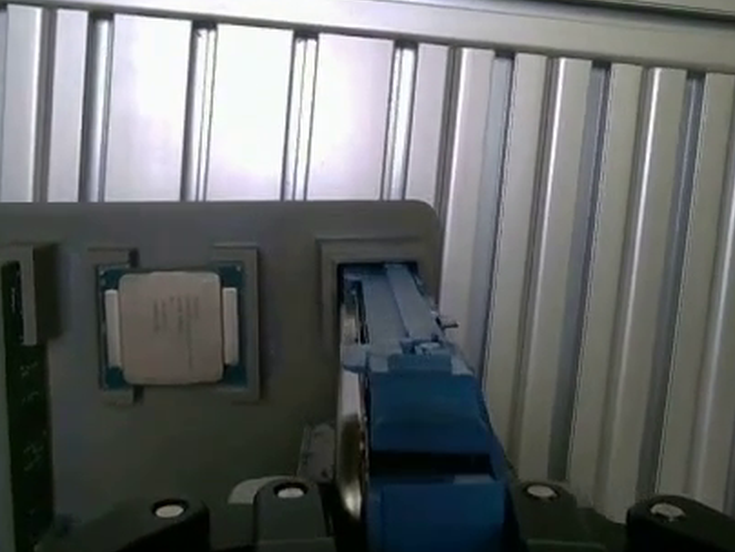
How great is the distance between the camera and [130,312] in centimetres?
26.1

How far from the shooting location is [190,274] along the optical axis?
0.863 feet

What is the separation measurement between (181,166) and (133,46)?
4.9cm

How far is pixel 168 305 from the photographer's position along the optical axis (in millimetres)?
262

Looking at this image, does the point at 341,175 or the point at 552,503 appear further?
the point at 341,175

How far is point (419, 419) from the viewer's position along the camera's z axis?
0.416 ft

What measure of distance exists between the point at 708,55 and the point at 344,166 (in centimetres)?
15.5

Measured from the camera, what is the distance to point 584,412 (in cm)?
30.6

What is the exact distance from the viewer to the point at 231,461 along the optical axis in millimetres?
288

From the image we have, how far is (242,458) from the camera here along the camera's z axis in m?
0.288

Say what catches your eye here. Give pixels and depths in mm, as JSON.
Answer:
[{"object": "blue carrier", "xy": [424, 452], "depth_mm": 123}]

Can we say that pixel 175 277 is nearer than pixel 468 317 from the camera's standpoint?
Yes

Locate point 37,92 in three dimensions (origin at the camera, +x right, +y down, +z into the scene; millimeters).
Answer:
(-127, -70, 268)

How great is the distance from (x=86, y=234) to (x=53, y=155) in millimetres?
34

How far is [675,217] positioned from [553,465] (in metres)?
0.115

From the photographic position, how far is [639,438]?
1.018ft

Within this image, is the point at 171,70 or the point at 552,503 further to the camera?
the point at 171,70

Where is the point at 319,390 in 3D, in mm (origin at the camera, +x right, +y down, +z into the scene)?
(-19, 45, 285)
